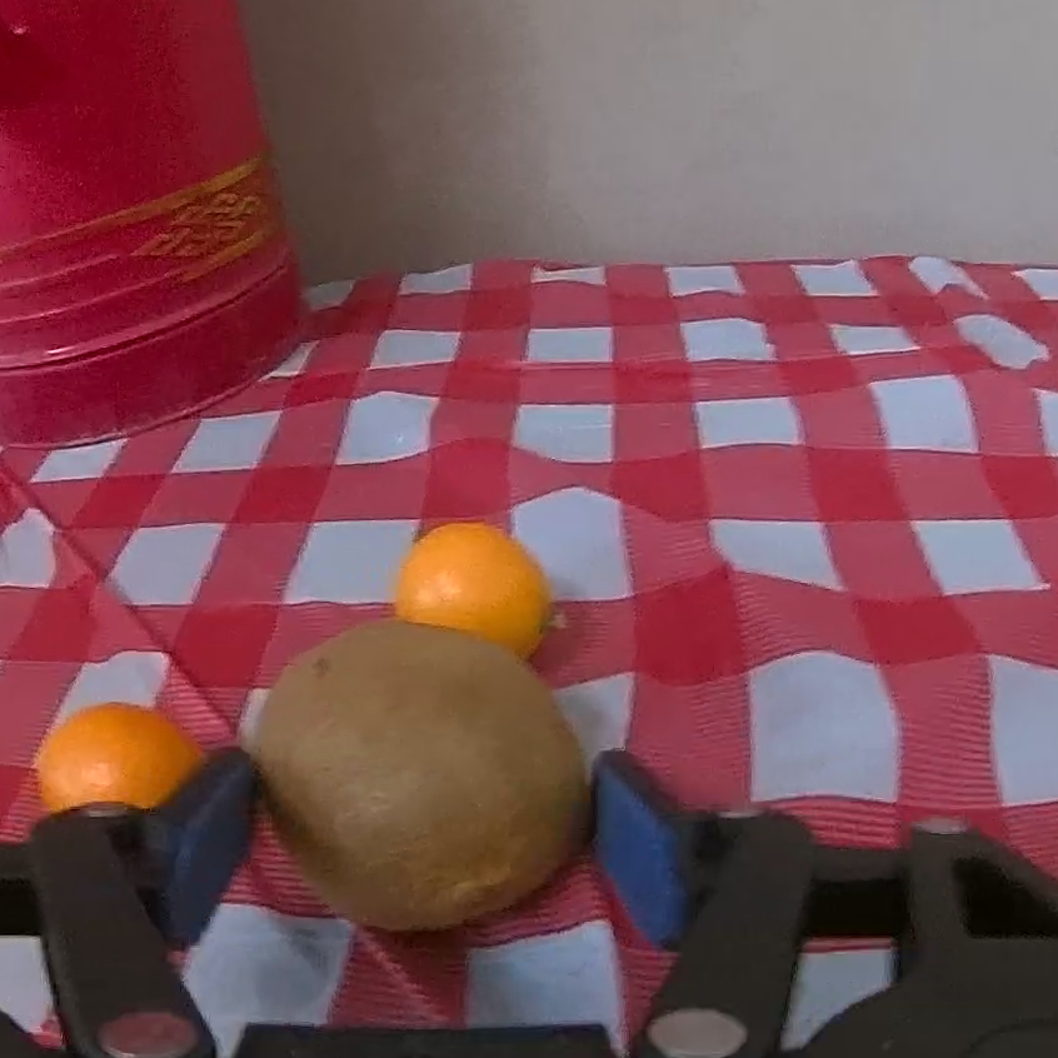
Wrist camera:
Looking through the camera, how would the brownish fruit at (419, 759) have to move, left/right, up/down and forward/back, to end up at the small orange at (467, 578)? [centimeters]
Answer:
1.0 cm right, then 2.7 cm up, then 5.5 cm forward.
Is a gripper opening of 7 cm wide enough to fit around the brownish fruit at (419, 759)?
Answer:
Yes.
